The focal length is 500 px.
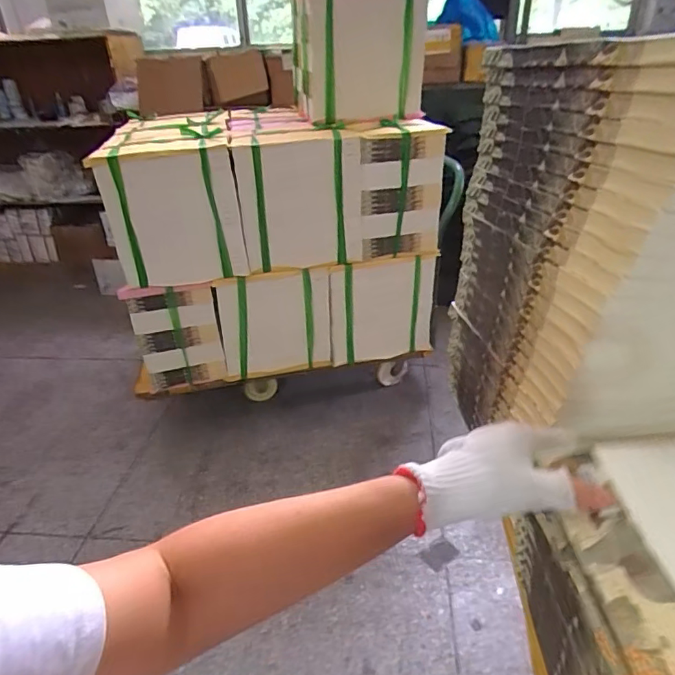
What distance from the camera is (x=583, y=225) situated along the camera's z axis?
0.398 metres

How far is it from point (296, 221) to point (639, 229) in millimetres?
1364

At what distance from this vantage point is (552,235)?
43.4 cm

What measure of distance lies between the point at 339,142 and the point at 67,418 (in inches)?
60.43

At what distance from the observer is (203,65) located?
2.283 meters

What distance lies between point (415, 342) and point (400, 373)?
296 mm

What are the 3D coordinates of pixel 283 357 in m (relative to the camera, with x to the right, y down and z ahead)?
(-0.190, 0.072, 1.771)

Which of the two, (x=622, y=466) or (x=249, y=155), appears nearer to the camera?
(x=622, y=466)

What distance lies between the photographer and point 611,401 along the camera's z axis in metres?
0.426

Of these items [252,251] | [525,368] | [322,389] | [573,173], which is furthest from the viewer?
[322,389]

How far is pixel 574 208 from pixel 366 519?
0.295 metres

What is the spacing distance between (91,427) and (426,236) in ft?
4.852

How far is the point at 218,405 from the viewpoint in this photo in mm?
2068

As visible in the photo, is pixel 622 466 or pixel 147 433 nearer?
pixel 622 466

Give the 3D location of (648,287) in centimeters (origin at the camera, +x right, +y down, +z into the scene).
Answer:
(22.6, -3.6, 36.6)

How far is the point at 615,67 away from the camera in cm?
35.8

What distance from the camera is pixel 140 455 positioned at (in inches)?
72.53

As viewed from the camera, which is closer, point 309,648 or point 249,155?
point 309,648

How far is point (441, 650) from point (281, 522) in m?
1.088

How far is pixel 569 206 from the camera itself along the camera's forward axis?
1.364 ft

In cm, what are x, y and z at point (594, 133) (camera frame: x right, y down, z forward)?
(19.6, -15.6, 38.3)

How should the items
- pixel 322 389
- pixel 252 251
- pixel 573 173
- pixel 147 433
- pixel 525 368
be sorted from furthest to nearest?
pixel 322 389, pixel 147 433, pixel 252 251, pixel 525 368, pixel 573 173

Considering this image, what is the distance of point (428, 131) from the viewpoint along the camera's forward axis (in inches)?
60.15
